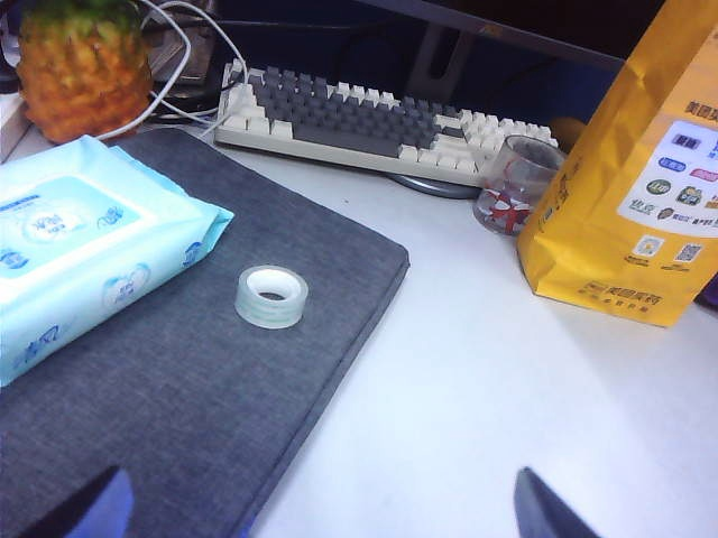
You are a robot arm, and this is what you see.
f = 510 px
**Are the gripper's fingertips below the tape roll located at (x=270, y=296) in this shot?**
yes

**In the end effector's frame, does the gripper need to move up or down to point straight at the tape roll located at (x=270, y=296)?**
down

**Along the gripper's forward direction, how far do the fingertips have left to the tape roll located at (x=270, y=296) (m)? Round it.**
0.23 meters

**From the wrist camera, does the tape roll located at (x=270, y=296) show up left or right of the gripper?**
left

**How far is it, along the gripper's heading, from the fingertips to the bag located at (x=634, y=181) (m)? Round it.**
0.33 meters

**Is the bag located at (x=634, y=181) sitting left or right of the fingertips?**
right

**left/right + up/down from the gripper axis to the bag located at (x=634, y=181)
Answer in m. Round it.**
right 0.22 meters, down 0.05 meters

